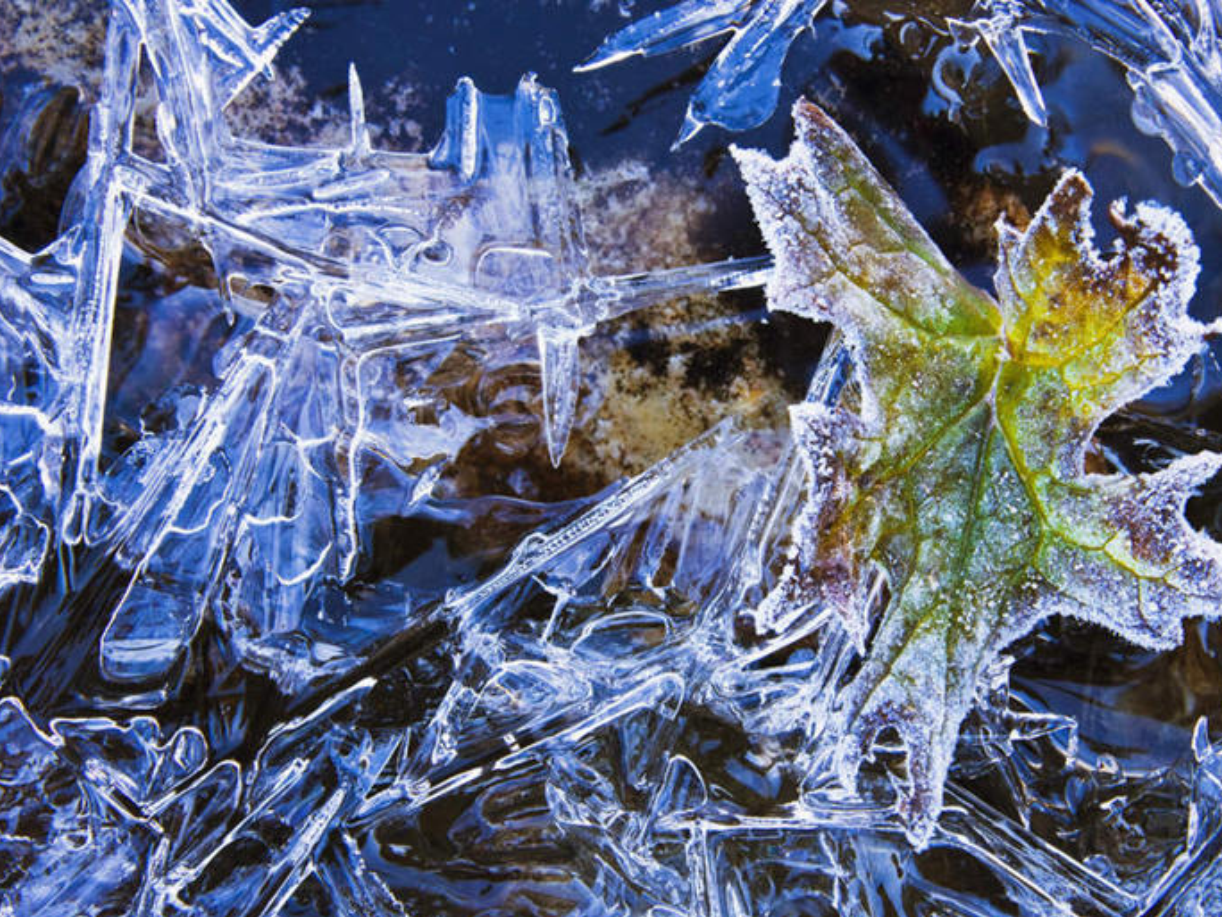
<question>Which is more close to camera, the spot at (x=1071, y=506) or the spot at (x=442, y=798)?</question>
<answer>the spot at (x=1071, y=506)</answer>
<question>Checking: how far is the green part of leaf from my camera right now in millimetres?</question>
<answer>142 mm</answer>
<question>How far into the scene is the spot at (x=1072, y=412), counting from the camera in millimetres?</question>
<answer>140 mm</answer>
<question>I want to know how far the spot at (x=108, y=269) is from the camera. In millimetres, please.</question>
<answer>157 mm</answer>
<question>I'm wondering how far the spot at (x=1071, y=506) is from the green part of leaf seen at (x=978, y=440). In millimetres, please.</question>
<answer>12 mm</answer>
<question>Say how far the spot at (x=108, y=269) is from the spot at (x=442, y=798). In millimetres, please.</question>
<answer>77 mm</answer>
